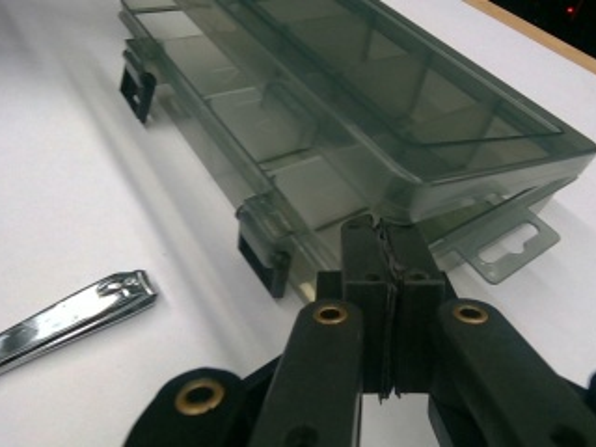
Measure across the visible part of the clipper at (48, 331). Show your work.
True size ~ 1.2 cm
Edge pixels: (39, 314), (56, 347)
Size in the image = sqrt((56 - 39)**2 + (347 - 314)**2) = 37 px
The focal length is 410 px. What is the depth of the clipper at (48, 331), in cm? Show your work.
Distance from the camera = focal length * true size / size in the image = 410 * 1.2 / 37 = 13.3 cm
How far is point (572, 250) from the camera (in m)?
0.20
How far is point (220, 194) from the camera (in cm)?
18.0
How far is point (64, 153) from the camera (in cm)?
18.0
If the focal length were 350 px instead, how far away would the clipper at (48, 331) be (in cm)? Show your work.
Distance from the camera = focal length * true size / size in the image = 350 * 1.2 / 37 = 11.4 cm
